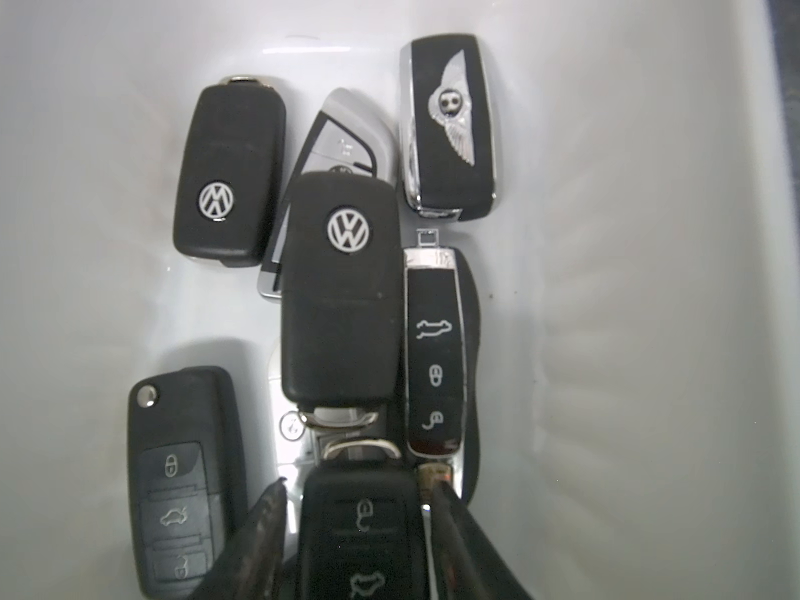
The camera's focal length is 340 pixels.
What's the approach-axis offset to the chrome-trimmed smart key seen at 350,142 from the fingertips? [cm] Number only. 6.9
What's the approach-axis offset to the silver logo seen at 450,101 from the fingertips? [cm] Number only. 6.7
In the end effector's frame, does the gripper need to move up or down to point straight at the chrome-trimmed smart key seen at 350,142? up
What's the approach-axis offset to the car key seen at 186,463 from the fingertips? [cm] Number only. 0.7
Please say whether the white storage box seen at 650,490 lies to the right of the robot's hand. Yes.
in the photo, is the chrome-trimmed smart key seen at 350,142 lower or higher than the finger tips Higher.
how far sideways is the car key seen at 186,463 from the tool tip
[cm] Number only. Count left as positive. 5.3
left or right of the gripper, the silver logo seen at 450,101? right
